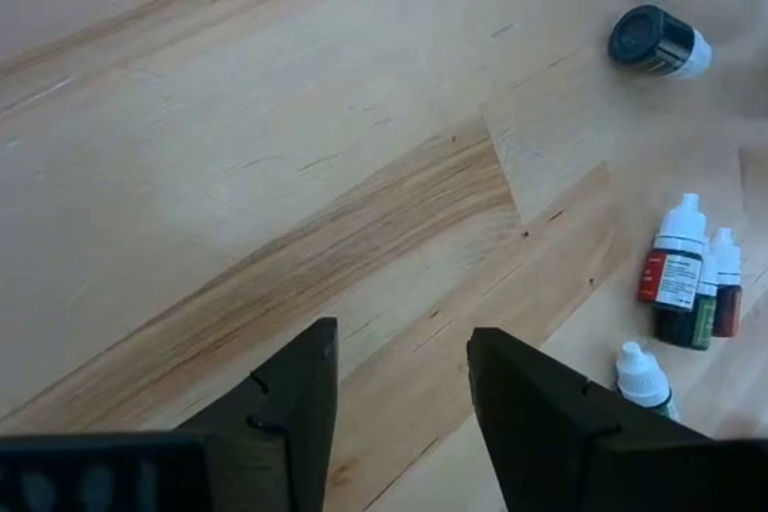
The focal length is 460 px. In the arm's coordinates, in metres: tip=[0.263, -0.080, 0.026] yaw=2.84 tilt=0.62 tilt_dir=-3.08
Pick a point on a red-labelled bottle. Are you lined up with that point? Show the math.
Red-labelled bottle: at (670, 275)
Spot straight below the gripper: (358, 320)
Offset right in the image ≈ 0.131 m
Offset up in the image ≈ 0.003 m
Image right, in the arm's axes = (cos(yaw), sin(yaw)) = (cos(2.84), sin(2.84)) = (-0.955, 0.297)
Image up, in the arm's axes = (-sin(yaw), cos(yaw)) = (-0.297, -0.955)
Move = offset right · image right + offset up · image up = 0.131 · (-0.955, 0.297) + 0.003 · (-0.297, -0.955) = (-0.126, 0.036) m
Target = tip + move = (0.263, -0.080) + (-0.126, 0.036) = (0.137, -0.044) m
Distance to move = √((-0.126)² + 0.036²) = 0.131 m
Lined up (within 0.02 m)? 0.131 ≥ 0.02, so no
